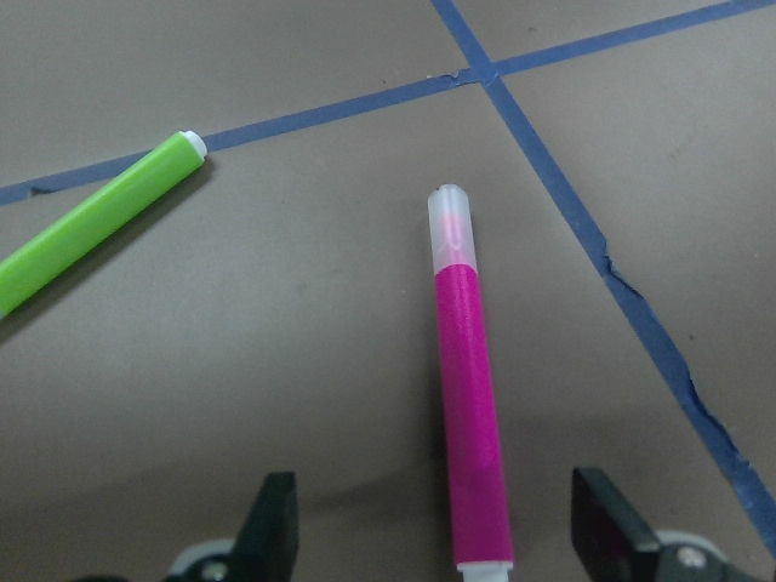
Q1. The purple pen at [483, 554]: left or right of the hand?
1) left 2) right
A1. 2

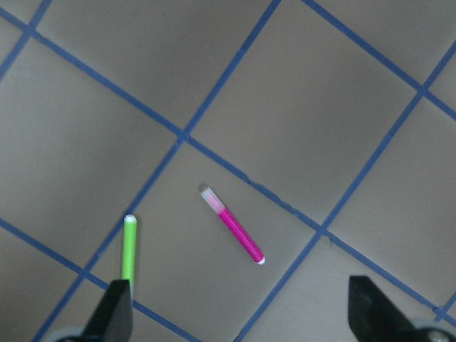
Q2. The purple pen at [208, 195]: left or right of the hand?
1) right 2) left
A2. 2

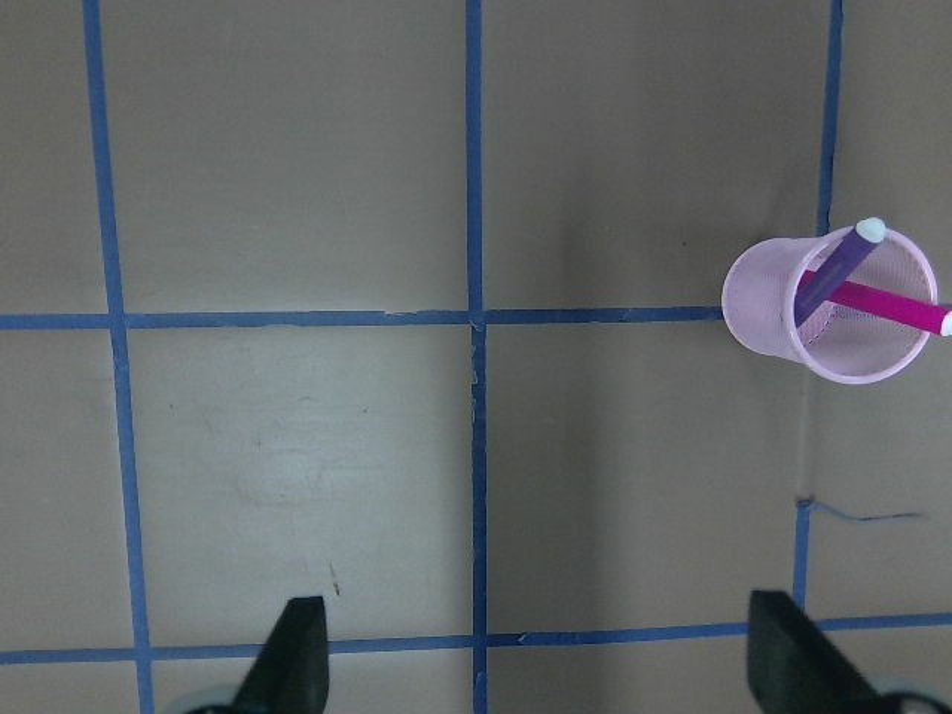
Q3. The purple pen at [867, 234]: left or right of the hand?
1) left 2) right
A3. 2

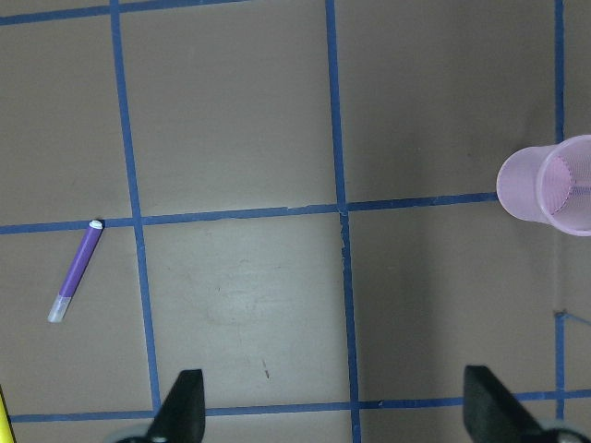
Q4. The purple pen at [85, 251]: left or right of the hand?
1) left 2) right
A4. 1

